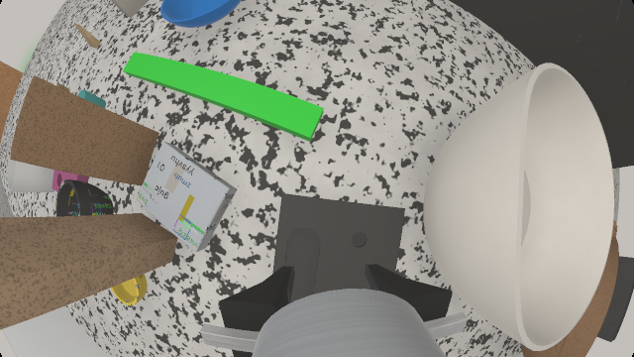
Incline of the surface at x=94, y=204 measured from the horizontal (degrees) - 84 deg
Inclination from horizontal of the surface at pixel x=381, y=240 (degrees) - 0 deg
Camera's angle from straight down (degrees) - 5 deg
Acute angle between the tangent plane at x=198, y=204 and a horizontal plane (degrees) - 0 deg
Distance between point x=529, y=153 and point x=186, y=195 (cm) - 37 cm
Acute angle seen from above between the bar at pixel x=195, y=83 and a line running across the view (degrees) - 23 deg
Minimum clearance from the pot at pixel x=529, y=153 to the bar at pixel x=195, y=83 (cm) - 11 cm
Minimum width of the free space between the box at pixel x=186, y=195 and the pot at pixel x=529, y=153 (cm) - 16 cm
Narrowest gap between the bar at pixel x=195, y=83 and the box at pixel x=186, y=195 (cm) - 5 cm
